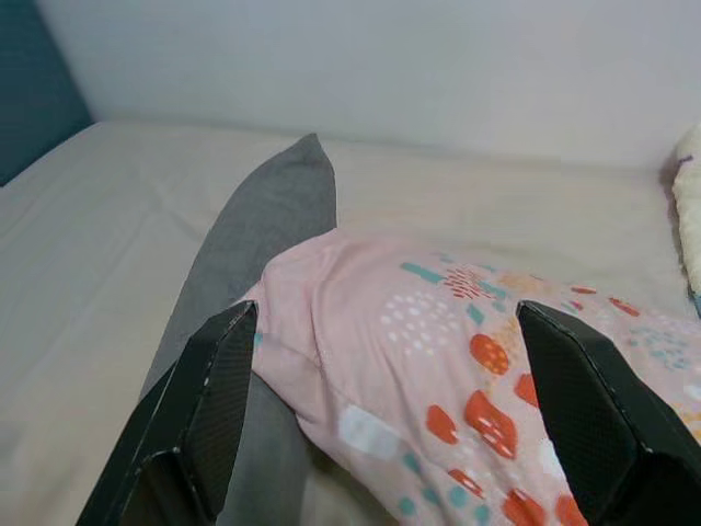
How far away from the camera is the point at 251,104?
94.1 centimetres

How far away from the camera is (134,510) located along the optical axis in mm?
62

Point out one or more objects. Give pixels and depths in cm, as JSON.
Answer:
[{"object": "pink pillow", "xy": [438, 350], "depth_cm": 30.3}]

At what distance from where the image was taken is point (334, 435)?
0.953 ft

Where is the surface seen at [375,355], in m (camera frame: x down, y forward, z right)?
(0.066, 0.300, 0.016)

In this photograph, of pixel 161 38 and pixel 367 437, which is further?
pixel 161 38

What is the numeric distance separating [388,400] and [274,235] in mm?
208

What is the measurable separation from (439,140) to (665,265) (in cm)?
44.6

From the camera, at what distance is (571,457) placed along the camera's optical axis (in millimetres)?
87

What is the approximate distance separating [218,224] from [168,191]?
44.5 cm

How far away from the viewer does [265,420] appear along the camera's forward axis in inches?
12.37

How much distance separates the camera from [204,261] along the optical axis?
1.383ft

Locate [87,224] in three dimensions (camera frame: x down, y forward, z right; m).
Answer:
(-0.061, 0.803, -0.479)

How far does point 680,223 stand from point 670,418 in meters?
0.748

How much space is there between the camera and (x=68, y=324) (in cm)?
62.1

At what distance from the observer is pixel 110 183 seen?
0.868 metres

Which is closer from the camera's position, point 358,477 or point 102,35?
point 358,477

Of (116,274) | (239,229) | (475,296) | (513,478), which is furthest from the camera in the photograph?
(116,274)
